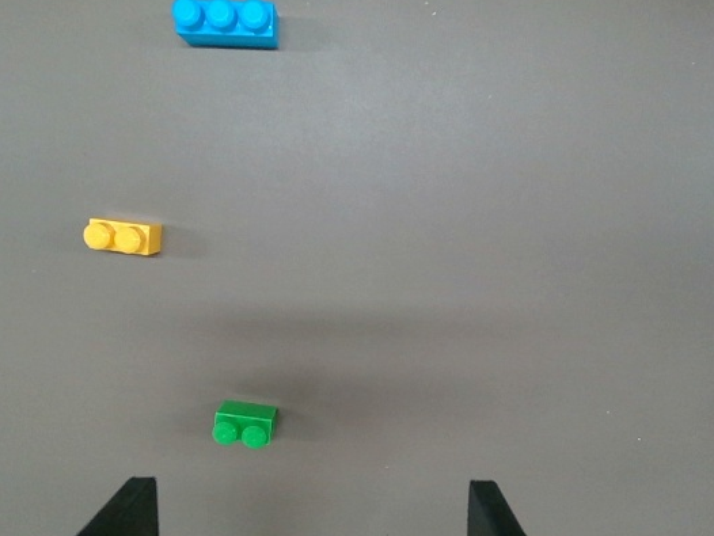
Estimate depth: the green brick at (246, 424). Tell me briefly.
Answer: Roughly 57.0 centimetres from the viewpoint.
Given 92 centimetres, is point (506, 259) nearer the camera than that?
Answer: Yes.
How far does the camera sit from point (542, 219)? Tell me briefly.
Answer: Close to 58.4 centimetres.
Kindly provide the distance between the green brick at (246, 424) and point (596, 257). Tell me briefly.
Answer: approx 43.1 centimetres
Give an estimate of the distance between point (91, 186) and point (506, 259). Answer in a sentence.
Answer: They're about 46.3 centimetres apart.
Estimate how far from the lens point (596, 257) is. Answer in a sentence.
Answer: Its depth is about 59.0 centimetres.
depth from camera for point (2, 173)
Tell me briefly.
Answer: Looks like 56.6 centimetres.
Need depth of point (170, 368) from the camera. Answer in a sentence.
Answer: I'd say 60.0 centimetres.
